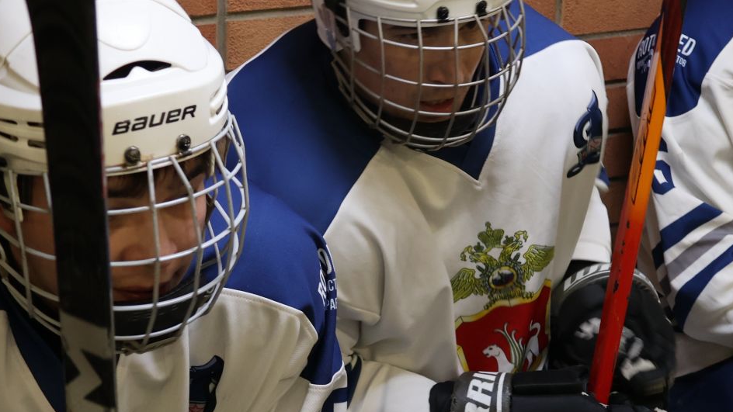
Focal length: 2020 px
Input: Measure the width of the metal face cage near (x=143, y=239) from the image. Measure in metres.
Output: Roughly 0.194 metres.
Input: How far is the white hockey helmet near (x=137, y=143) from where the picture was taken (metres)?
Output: Depth: 1.519 metres.
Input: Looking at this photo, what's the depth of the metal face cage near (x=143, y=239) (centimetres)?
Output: I'd say 155.1 centimetres.
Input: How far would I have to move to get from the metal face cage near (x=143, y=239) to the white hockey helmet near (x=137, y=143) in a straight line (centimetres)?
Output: About 7.9 centimetres apart.
